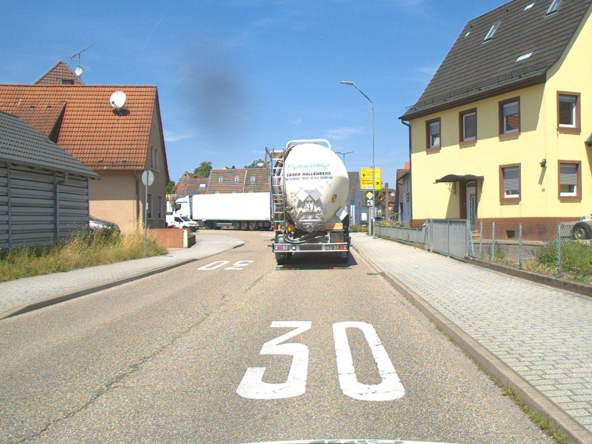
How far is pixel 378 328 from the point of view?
8.39m

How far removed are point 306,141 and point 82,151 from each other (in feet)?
59.7

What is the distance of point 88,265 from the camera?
18.7m

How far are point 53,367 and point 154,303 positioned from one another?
15.7 ft

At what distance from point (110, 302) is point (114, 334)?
11.4 ft

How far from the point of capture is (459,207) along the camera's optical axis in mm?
30153

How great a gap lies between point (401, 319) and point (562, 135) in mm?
19292

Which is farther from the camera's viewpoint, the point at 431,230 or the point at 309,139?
the point at 431,230

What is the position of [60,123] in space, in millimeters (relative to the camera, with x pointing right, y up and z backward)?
(-13131, 5219, -33945)

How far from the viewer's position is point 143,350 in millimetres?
7112

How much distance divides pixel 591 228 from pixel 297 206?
8.76 m

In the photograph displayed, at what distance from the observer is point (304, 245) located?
17800 mm

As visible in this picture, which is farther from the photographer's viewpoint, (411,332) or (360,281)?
(360,281)

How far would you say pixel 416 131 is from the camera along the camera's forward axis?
33.6 metres

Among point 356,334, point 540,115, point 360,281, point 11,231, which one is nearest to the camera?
point 356,334

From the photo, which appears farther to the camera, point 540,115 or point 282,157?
point 540,115

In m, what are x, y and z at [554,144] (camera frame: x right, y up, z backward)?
(10.78, 3.09, -24.40)

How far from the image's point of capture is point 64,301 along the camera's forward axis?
11.5 m

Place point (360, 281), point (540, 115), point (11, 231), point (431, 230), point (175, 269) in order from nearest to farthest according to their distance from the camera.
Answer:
point (360, 281)
point (11, 231)
point (175, 269)
point (431, 230)
point (540, 115)

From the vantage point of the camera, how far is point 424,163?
32946 millimetres

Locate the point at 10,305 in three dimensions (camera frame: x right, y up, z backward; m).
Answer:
(-4.80, -1.34, -10.30)

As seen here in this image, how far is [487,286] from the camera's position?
11.5m

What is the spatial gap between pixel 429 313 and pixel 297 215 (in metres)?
9.09
